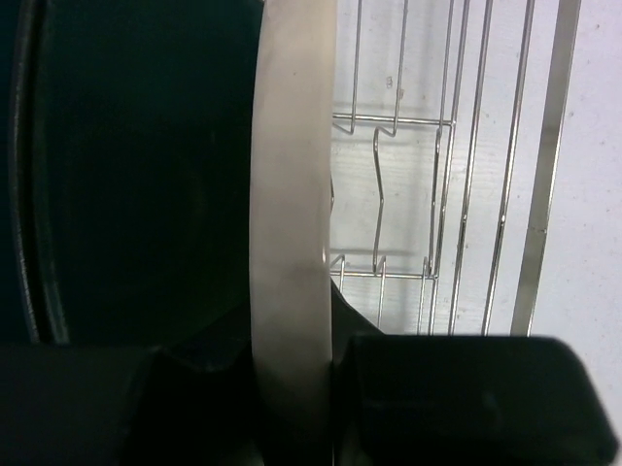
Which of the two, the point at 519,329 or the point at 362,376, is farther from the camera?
the point at 519,329

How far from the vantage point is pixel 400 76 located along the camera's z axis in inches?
10.66

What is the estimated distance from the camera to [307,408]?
0.214ft

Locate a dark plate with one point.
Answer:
[126, 175]

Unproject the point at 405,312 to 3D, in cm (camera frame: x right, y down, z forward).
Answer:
(7.3, 5.9, 30.3)

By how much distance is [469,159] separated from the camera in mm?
285

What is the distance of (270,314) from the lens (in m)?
0.07

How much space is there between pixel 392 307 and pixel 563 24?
0.24 metres

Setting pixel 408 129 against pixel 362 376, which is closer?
pixel 362 376

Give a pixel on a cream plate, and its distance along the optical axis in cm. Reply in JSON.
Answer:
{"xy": [290, 194], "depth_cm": 6.5}

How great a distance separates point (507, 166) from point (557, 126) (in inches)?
1.85

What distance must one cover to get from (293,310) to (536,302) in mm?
307

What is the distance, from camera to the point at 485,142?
283mm

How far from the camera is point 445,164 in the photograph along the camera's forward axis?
0.933 ft

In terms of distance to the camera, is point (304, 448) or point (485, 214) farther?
point (485, 214)

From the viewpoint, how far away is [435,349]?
34 millimetres

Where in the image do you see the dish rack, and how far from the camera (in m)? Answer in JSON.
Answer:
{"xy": [544, 194], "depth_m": 0.292}

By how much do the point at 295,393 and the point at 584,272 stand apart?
32.7 centimetres

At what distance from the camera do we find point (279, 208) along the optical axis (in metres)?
0.07

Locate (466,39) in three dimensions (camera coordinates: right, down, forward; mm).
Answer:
(109, -143, 270)
